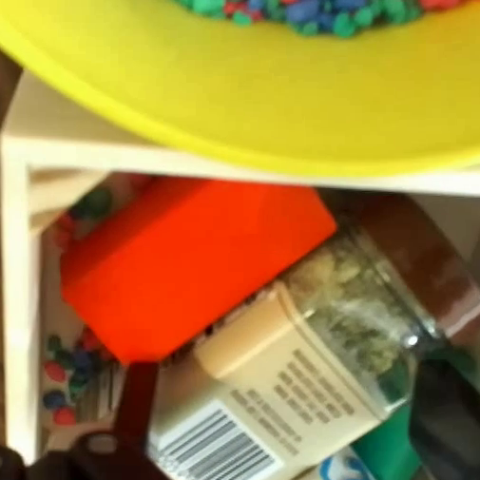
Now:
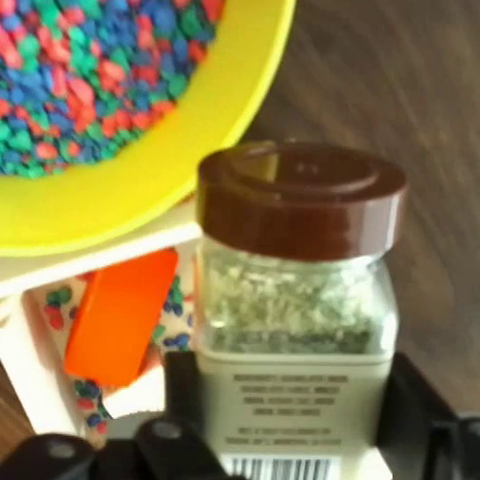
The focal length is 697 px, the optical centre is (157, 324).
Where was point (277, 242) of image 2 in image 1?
moved
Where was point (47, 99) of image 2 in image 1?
out of view
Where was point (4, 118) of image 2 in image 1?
out of view
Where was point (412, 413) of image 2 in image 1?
on the gripper
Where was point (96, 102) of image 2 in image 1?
out of view
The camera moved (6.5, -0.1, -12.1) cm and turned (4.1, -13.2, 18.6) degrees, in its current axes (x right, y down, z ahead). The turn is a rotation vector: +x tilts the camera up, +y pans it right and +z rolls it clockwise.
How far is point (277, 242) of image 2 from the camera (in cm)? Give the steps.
In image 1: it moved, so can't triangulate
Depth ~ 13.7 cm
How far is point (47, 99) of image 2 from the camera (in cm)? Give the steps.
In image 1: out of view, so can't triangulate
Depth ~ 23.3 cm
